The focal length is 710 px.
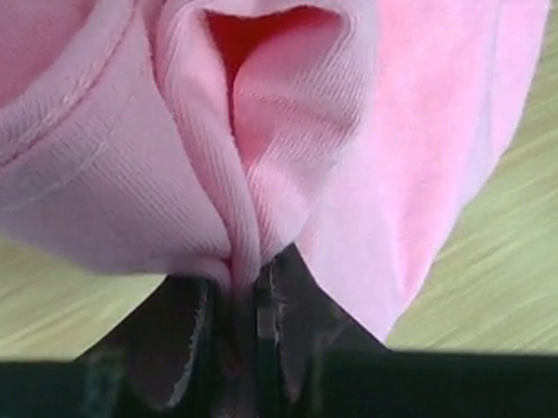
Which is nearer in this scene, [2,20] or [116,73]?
[116,73]

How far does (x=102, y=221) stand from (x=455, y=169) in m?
0.15

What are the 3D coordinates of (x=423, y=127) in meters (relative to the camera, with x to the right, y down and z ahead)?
(0.046, -0.026, 0.226)

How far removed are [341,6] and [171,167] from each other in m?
0.04

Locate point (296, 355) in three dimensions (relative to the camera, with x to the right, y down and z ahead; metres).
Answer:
(0.002, 0.016, 0.082)

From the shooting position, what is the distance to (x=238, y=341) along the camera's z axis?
0.379 feet

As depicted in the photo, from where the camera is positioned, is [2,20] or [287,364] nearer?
[287,364]

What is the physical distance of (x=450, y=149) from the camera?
0.23 m

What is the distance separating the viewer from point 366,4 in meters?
0.12

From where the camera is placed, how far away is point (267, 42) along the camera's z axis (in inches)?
4.90

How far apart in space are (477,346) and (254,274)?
334 mm

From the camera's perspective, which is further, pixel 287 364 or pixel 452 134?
pixel 452 134

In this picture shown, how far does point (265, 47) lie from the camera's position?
124 mm

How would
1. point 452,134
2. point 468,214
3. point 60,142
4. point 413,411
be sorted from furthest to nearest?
1. point 468,214
2. point 452,134
3. point 60,142
4. point 413,411

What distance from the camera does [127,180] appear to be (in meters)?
0.11

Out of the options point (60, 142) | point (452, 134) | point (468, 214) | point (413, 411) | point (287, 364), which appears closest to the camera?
point (413, 411)

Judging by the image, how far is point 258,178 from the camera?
0.402 feet

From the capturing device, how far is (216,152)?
0.382 ft

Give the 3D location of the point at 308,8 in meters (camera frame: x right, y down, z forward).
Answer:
(0.005, -0.035, 0.122)

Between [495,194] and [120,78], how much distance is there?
28.1 cm

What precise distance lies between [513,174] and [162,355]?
0.31 metres

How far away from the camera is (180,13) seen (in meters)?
0.11
